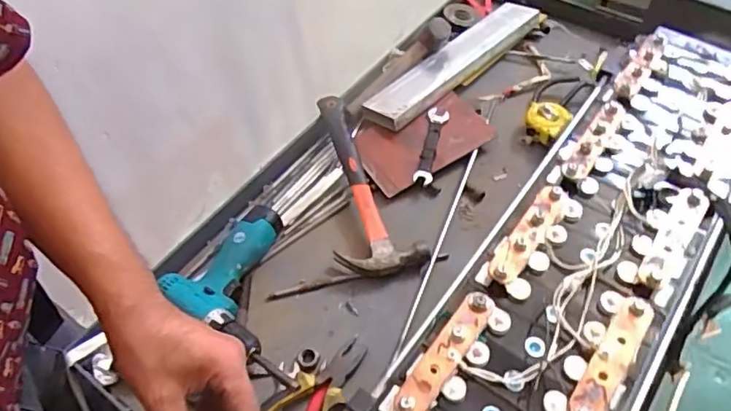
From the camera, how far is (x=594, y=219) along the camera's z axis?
18.72 inches

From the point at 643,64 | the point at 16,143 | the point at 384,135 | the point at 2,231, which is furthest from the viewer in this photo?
the point at 384,135

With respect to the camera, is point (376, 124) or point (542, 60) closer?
point (376, 124)

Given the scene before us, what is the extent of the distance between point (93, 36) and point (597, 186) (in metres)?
1.03

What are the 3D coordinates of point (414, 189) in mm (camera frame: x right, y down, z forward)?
(74, -24, 859)

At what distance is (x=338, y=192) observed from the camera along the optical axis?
0.87 meters

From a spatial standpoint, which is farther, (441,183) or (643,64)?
(441,183)

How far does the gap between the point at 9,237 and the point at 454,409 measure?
307mm

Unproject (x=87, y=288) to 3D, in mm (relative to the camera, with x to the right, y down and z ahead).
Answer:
(-204, 61, 416)

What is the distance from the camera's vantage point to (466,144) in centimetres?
89.3

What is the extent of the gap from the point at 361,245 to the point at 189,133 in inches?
26.77

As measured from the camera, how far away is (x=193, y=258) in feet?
2.66

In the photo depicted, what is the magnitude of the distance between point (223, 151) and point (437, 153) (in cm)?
68.4

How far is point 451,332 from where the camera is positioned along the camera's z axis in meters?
0.40

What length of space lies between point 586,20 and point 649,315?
33.07 inches

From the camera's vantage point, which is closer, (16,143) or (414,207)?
(16,143)

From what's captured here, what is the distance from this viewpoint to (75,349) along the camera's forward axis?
27.33 inches

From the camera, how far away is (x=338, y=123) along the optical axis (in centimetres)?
89.9

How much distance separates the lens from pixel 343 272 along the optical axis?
78.3 cm

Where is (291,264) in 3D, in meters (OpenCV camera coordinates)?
(-0.104, 0.083, 0.796)

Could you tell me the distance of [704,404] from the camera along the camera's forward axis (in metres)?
1.37

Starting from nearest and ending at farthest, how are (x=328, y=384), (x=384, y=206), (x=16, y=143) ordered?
(x=16, y=143), (x=328, y=384), (x=384, y=206)

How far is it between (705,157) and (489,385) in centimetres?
28.7
